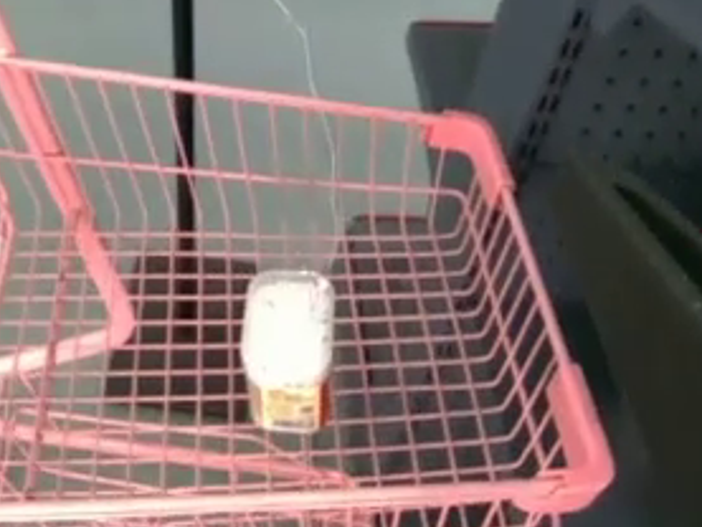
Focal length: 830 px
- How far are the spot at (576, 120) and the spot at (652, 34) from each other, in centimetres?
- About 8.3 cm
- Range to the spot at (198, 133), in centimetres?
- About 158.9 cm
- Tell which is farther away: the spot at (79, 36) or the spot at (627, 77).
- The spot at (79, 36)
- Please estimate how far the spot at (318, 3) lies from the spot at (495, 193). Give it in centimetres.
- About 142.7 cm
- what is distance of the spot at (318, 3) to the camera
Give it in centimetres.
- About 193.0 cm
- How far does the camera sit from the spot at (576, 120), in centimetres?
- About 66.9 cm
